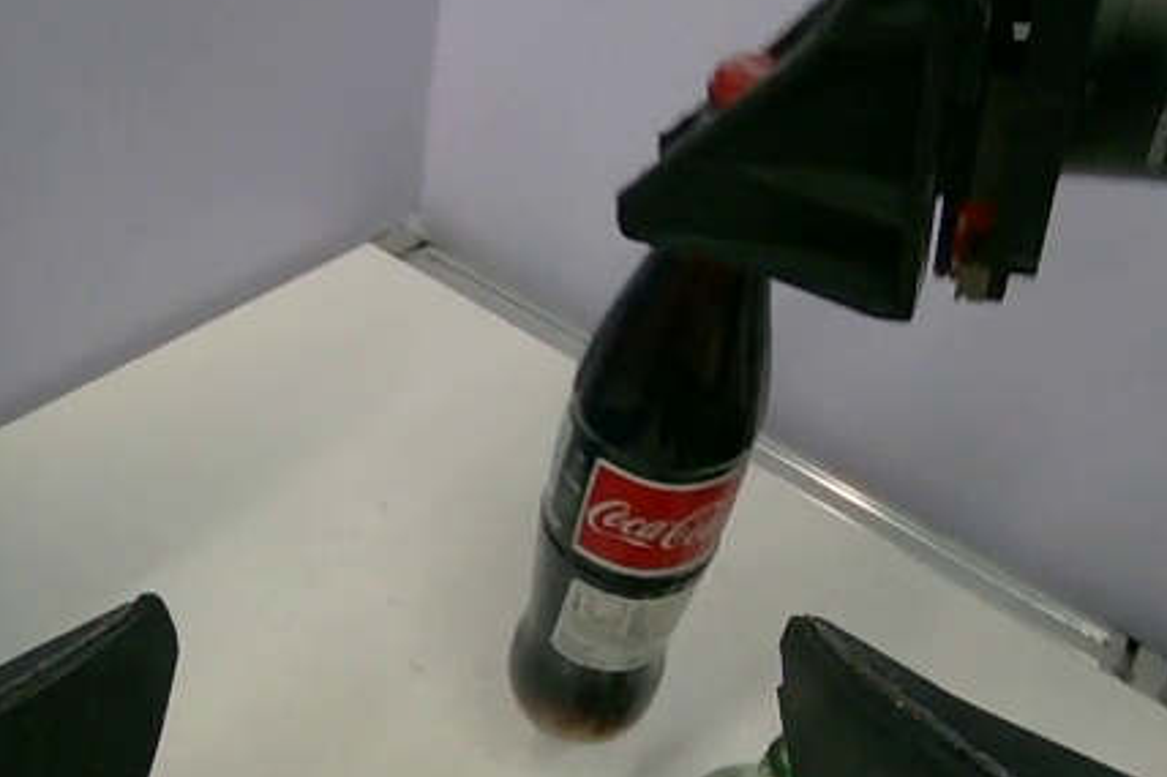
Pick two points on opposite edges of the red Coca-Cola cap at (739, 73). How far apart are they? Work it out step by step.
Real size ≈ 1.7 cm
Endpoints: (710, 102), (761, 52)
Apparent size = √((761 − 710)² + (102 − 52)²) = 71 px
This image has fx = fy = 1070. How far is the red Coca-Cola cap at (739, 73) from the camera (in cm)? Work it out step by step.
Depth = focal length × real size ÷ apparent size = 1070 × 1.7 ÷ 71 = 25.6 cm
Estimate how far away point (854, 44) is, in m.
0.22
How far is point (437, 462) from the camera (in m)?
0.69
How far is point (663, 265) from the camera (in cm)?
30.4
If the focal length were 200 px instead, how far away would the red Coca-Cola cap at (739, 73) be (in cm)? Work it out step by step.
Depth = focal length × real size ÷ apparent size = 200 × 1.7 ÷ 71 = 4.8 cm
